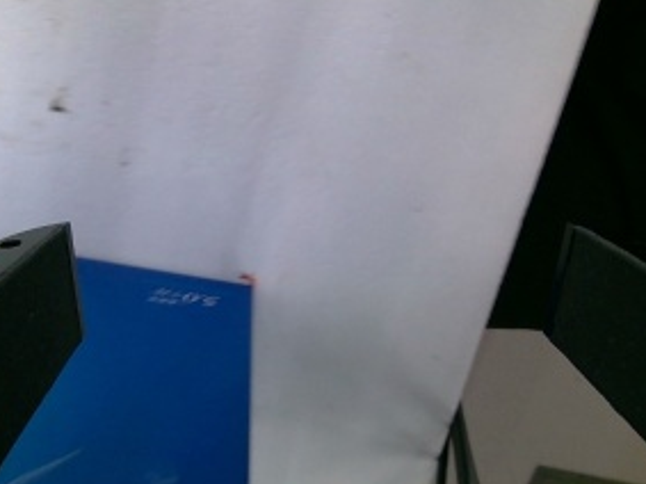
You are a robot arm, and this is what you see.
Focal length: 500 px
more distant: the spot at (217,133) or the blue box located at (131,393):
the spot at (217,133)
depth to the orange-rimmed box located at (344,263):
not found
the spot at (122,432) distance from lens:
152 mm
